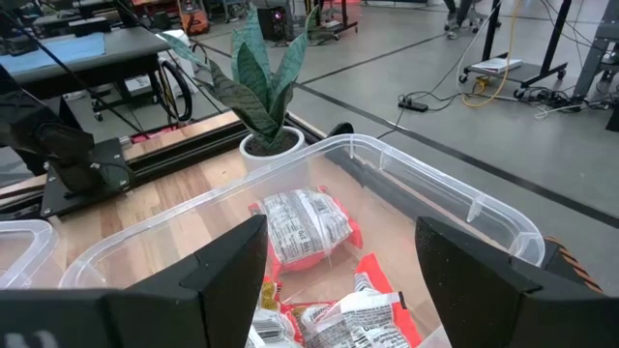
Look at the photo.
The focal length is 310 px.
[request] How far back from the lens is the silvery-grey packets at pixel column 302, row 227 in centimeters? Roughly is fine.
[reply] 37 cm
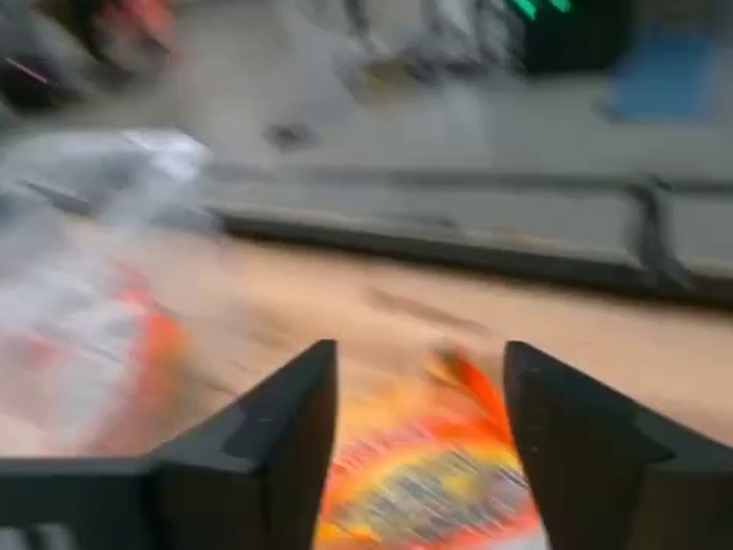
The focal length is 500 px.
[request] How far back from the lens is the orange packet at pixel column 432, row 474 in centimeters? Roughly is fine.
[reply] 21 cm
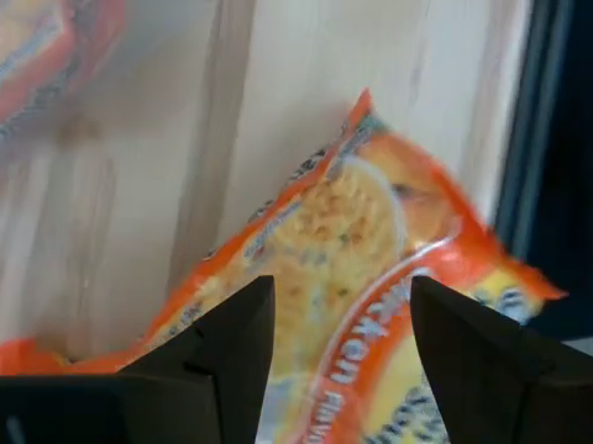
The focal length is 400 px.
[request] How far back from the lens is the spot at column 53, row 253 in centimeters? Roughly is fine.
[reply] 15 cm
